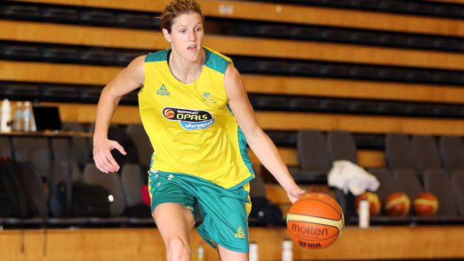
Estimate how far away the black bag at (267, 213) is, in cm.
1446.1
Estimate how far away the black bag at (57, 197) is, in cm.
1341.4
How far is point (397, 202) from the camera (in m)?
16.344
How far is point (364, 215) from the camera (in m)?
15.273
